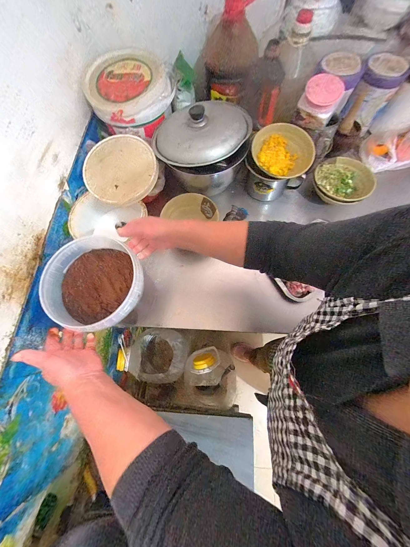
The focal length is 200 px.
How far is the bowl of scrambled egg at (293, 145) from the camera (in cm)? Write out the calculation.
Edges: (250, 150), (315, 150)
Actual size ≈ 18.5 cm
Size in pixels = 315 - 250 = 65 px
Distance from the camera = focal length * actual size / size in pixels = 200 * 18.5 / 65 = 56.9 cm
